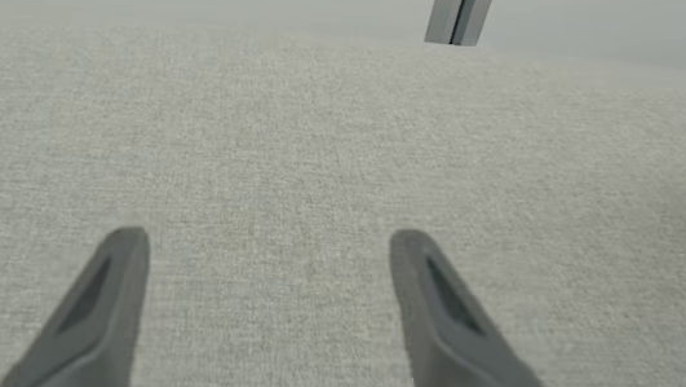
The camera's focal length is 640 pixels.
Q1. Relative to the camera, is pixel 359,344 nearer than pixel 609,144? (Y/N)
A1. Y

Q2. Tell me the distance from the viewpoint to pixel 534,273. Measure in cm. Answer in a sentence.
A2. Pixel 534,273 lies at roughly 23.1 cm from the camera.

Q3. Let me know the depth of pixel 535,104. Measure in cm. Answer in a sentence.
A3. Measured from the camera, pixel 535,104 is 34.9 cm away.

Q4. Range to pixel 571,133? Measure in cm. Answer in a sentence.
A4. The distance between the camera and pixel 571,133 comes out to 32.0 cm.

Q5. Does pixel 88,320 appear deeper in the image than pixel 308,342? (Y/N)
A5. N

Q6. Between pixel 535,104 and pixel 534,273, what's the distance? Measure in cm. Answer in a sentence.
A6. The real-world distance between pixel 535,104 and pixel 534,273 is approximately 14.5 cm.

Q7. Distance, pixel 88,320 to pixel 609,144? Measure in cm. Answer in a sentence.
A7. The estimated distance from pixel 609,144 to pixel 88,320 is 28.9 cm.

